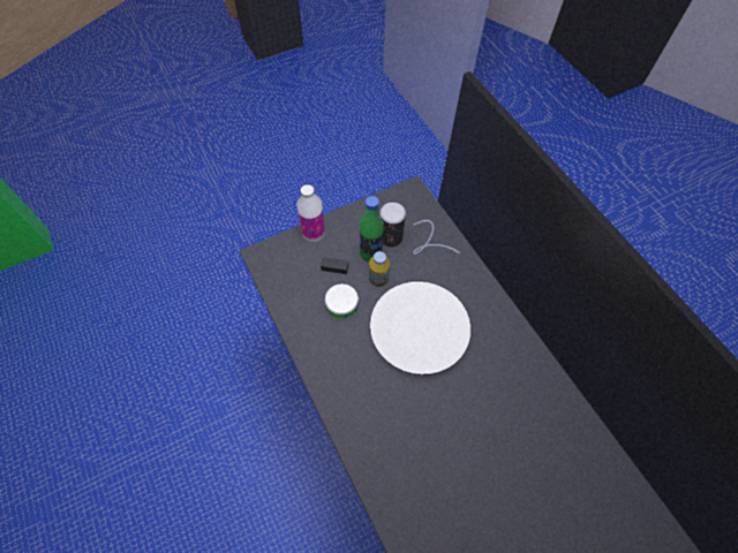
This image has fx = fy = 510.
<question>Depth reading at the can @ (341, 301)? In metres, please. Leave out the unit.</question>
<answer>1.30</answer>
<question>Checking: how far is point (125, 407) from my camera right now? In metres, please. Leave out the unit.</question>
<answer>1.96</answer>
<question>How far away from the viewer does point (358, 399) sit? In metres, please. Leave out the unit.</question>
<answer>1.21</answer>
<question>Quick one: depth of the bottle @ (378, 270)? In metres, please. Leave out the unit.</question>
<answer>1.29</answer>
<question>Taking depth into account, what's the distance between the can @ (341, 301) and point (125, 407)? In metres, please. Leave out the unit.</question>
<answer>1.17</answer>
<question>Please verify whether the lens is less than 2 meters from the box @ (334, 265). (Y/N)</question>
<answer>Y.</answer>
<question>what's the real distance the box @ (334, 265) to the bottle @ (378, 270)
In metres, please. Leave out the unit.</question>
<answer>0.13</answer>
